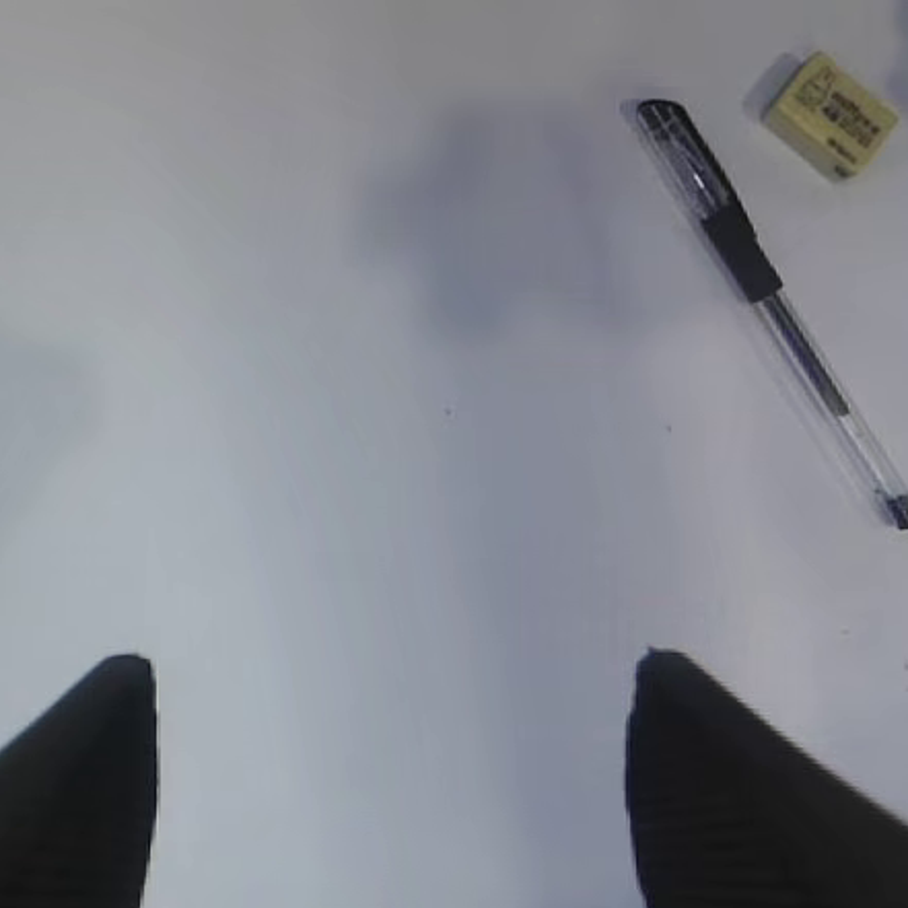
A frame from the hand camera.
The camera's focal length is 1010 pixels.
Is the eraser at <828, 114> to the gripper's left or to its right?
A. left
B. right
B. right
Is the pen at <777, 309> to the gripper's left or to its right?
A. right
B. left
A. right
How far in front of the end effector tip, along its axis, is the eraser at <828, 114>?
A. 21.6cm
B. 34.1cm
A. 21.6cm
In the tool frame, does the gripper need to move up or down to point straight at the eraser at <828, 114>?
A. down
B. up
B. up
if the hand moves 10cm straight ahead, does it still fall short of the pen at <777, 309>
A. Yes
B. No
A. Yes
